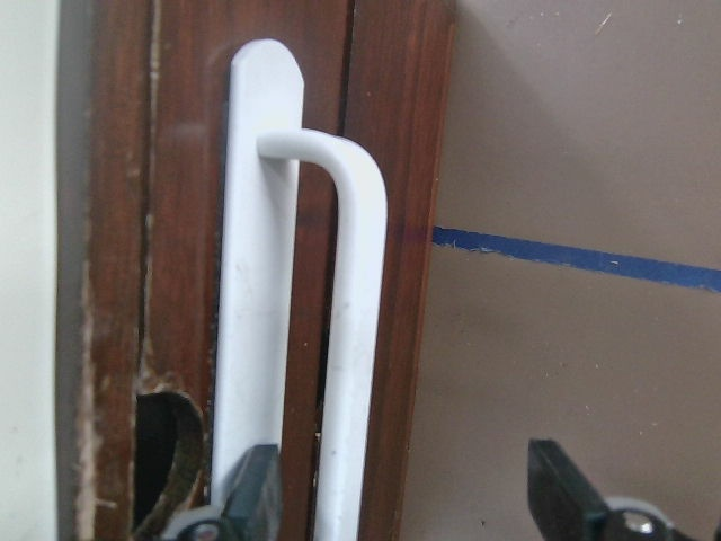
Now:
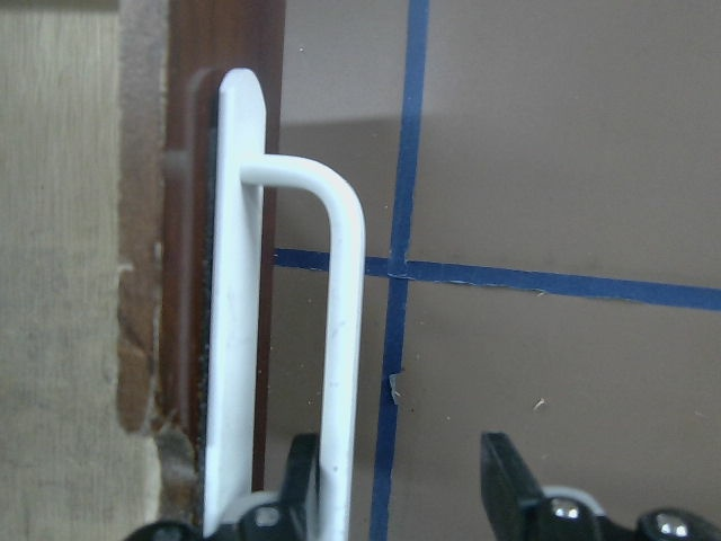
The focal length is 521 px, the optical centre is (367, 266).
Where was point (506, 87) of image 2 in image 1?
out of view
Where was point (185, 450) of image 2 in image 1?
moved
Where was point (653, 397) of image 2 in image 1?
out of view
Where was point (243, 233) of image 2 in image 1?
moved
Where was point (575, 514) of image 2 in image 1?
on the gripper
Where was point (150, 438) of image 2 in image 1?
moved
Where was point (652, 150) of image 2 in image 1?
out of view
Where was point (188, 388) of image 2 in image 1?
moved
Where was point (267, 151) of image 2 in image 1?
moved
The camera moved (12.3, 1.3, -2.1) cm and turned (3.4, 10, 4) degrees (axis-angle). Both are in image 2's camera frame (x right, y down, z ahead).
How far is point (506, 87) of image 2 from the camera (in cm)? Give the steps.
In image 1: out of view, so can't triangulate
Depth by eye: about 24.5 cm
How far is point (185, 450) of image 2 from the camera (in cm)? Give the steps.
In image 1: it moved, so can't triangulate
Depth by eye: about 14.0 cm
